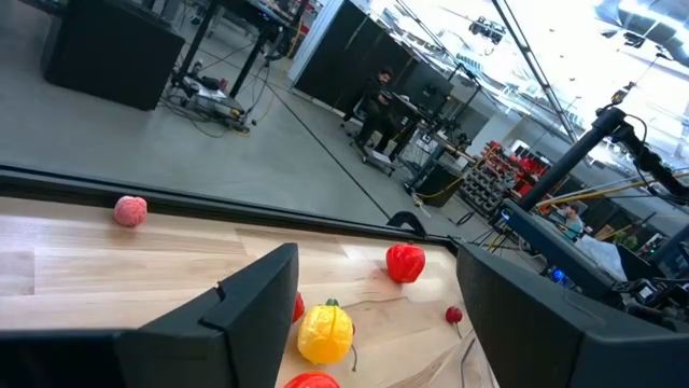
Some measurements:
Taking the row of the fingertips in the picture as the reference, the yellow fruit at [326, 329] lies below it.
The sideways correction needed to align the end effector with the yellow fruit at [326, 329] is 2.7 centimetres to the left.
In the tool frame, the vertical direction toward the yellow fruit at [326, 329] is down.
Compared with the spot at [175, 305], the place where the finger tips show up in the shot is higher.
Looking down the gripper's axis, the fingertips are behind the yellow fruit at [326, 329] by 13.1 centimetres.
